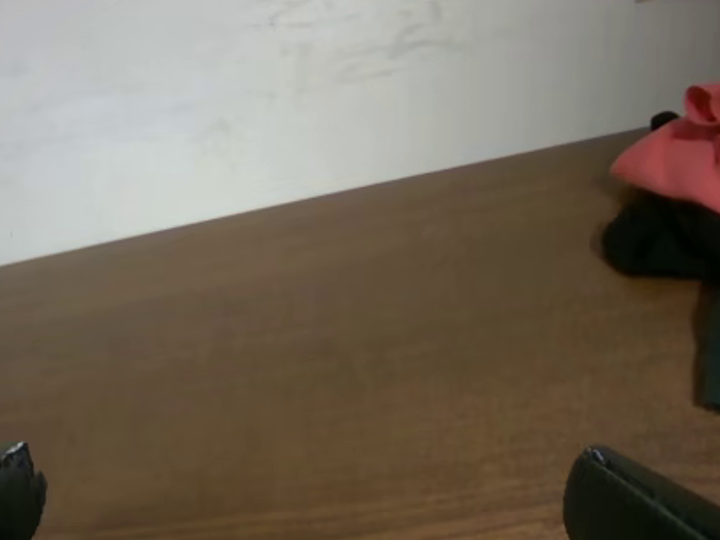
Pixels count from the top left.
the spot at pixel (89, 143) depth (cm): 56.9
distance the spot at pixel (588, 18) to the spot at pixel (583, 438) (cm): 44.0
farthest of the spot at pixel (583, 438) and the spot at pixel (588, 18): spot at pixel (588, 18)
